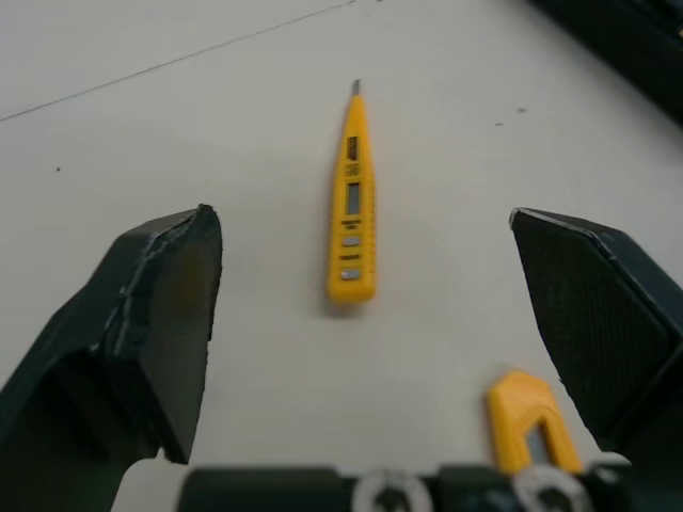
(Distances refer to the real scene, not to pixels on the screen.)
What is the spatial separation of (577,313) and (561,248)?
0.49 inches

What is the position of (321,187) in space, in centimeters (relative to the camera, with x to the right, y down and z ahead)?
(-1.0, -3.3, 20.0)

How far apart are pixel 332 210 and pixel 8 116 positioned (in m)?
0.189

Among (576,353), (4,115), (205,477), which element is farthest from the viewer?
(4,115)

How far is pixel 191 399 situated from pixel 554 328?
69 mm

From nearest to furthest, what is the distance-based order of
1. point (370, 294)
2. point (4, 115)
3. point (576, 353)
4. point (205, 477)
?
point (205, 477), point (576, 353), point (370, 294), point (4, 115)

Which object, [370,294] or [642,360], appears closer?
[642,360]

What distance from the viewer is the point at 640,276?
62mm

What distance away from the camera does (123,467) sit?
0.209 ft

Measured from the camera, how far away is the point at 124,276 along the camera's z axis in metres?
0.062

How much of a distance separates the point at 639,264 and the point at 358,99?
188 mm

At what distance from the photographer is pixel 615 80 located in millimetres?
243

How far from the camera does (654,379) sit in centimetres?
5.8

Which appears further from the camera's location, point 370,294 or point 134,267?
point 370,294

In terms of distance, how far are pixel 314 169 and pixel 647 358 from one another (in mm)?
169

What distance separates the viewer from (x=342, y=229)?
17.3 cm

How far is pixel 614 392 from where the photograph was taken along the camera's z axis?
0.065 metres

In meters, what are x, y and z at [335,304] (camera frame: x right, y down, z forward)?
(-0.003, 0.019, 0.163)

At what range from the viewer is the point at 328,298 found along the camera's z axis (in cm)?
16.5

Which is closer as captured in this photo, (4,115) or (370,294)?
(370,294)

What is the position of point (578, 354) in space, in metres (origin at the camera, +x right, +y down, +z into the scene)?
(0.042, 0.017, 0.074)

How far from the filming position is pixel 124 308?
0.191 ft

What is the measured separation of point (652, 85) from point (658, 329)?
0.781ft
